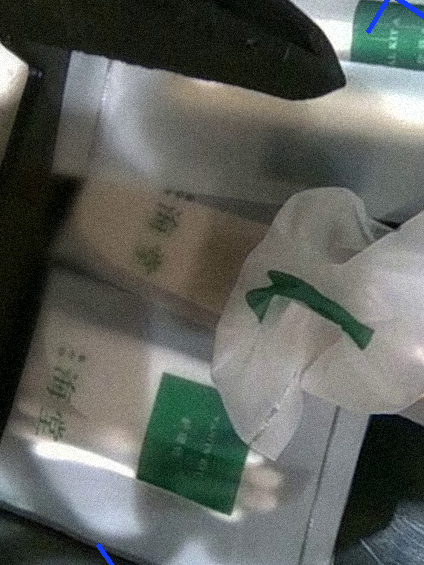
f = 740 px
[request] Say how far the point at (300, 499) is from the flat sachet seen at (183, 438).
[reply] 33 millimetres
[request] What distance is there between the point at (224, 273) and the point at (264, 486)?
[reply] 55 millimetres
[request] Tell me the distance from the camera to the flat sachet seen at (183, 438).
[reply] 191 millimetres
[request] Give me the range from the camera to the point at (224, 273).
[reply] 196 millimetres
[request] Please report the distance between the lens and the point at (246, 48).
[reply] 104 millimetres
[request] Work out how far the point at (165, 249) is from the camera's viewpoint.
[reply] 204 millimetres
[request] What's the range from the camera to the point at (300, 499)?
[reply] 180 millimetres
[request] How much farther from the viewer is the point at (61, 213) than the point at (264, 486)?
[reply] 34 millimetres
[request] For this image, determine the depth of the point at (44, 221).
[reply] 212 millimetres
